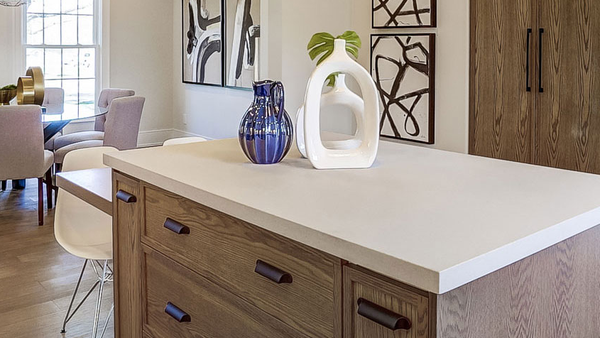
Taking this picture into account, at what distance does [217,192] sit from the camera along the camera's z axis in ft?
5.32

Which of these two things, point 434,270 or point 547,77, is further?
point 547,77

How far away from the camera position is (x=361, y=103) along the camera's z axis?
1903mm

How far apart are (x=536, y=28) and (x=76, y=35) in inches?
228

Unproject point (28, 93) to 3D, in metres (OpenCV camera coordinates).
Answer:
(-2.16, -0.64, 5.44)

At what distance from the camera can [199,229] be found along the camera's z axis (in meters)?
1.72

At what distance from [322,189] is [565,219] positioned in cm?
60

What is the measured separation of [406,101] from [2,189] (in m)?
3.84

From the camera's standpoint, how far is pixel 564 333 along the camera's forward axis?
136 centimetres

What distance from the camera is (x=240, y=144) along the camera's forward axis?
2210 millimetres

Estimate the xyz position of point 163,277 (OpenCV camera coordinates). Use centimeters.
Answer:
(-38, 31, 195)

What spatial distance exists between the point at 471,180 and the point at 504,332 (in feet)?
1.95

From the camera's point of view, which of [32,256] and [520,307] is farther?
[32,256]

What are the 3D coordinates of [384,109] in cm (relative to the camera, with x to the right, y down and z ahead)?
(60, -41, 431)

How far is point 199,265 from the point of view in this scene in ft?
5.73

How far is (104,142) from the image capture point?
5415 millimetres

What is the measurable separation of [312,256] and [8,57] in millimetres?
6672

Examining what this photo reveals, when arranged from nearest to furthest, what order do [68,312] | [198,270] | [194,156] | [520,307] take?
[520,307], [198,270], [194,156], [68,312]

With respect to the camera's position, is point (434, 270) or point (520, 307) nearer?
point (434, 270)

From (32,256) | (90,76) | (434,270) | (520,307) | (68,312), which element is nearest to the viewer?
(434,270)

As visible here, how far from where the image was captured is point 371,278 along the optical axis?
118cm

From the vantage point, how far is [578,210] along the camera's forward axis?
135 cm

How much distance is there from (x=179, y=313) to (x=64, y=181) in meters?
0.95
